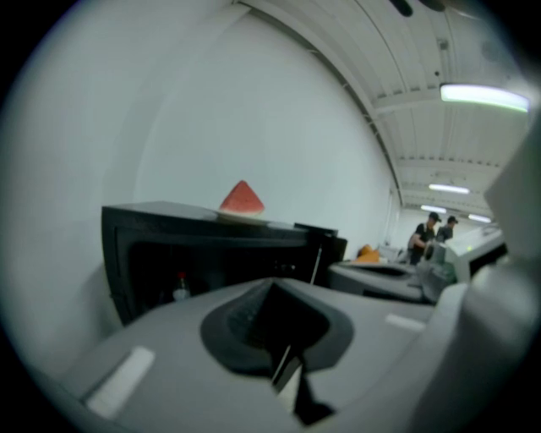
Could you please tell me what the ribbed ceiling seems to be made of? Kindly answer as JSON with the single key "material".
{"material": "metal"}
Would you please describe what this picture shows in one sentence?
A wide-angle view of an indoor workspace shows a black gripper over a grey surface, a dark open-fronted box with a red wedge-shaped object on top, and two people in dark clothes and caps in the background.
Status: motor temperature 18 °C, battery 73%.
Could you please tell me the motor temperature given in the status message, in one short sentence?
The motor temperature is 18 °C.
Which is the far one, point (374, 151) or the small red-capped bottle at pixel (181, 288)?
Point (374, 151).
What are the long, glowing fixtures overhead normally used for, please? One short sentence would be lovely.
They are normally used to light up a room.
